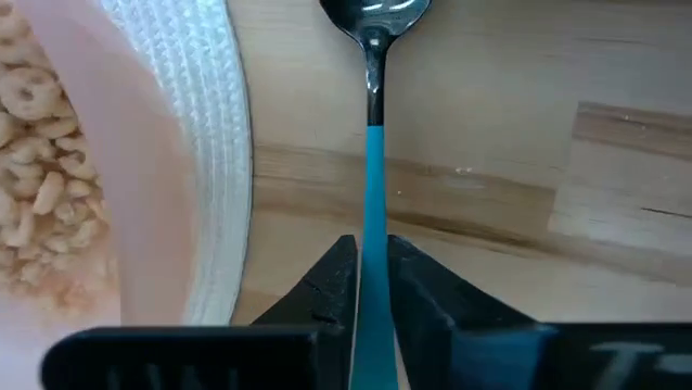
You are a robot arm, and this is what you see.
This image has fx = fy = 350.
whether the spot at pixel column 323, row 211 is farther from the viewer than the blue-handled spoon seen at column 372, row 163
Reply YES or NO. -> YES.
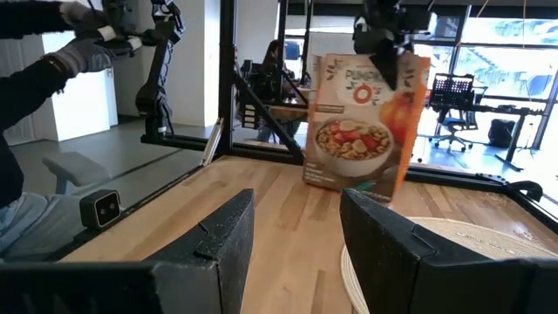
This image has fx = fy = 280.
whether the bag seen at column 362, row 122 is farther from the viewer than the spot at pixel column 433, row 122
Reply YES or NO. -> NO.
